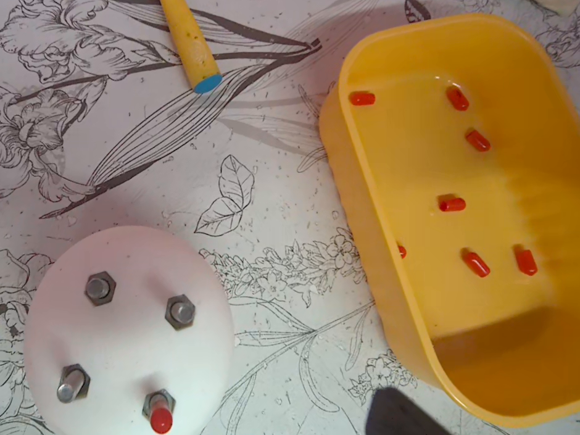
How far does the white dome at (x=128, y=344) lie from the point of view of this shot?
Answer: 17.8 centimeters
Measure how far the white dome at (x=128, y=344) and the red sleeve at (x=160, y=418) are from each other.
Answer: 3.2 centimeters
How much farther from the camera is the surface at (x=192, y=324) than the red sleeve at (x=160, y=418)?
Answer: 3.0 centimeters
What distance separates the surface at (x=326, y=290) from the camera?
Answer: 34.2 centimeters
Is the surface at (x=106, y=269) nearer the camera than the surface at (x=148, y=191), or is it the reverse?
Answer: The surface at (x=106, y=269)
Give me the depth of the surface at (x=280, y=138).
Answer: 35.0 centimeters
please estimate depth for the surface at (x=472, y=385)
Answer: 33.8 centimeters
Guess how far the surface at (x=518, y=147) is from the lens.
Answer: 38.9 centimeters
